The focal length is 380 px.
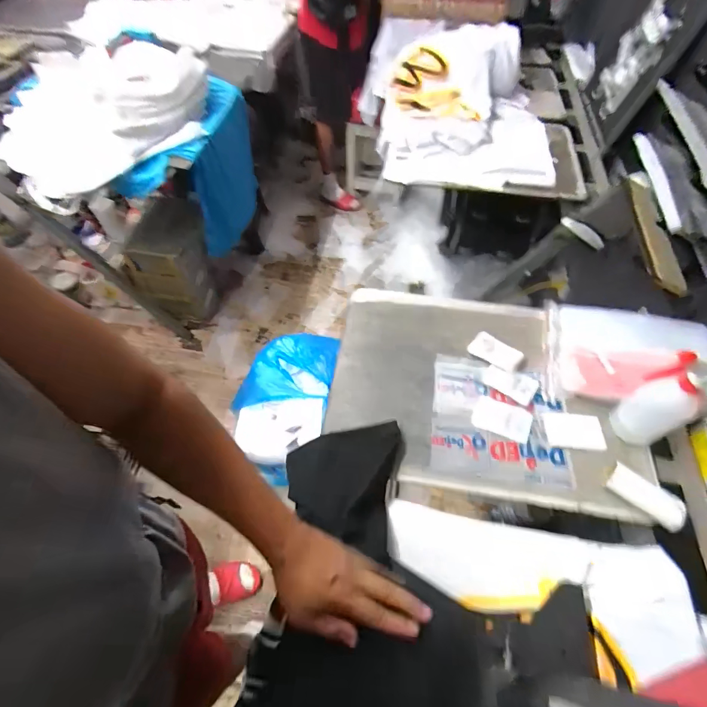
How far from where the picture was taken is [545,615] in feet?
1.705

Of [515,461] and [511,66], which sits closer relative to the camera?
[515,461]

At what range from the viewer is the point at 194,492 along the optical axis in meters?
0.405

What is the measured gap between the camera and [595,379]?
27.10 inches

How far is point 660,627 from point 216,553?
1157 mm

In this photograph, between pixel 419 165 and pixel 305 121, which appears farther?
pixel 305 121

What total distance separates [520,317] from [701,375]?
1.077 ft

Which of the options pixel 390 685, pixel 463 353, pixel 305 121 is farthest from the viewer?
pixel 305 121

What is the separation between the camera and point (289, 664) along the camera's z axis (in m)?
0.543

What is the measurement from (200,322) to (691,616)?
1821mm

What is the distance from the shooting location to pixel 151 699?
500 millimetres

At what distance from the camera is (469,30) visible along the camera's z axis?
1.288 metres

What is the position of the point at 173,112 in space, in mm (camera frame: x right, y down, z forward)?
(-532, -714, 1134)

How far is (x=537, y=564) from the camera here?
0.550 m

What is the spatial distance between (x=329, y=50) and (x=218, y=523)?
204.9cm

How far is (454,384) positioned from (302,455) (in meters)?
0.309

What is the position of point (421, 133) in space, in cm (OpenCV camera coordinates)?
(21.4, -68.5, 119.5)

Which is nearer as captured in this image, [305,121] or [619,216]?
[619,216]

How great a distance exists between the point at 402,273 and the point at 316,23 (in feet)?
3.767

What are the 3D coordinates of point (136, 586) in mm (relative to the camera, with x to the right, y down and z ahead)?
(-209, 224, 368)

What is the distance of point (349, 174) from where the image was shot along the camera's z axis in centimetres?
238.8

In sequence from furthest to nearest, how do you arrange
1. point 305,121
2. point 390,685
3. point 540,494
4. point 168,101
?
1. point 305,121
2. point 168,101
3. point 540,494
4. point 390,685

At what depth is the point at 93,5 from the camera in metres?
1.795
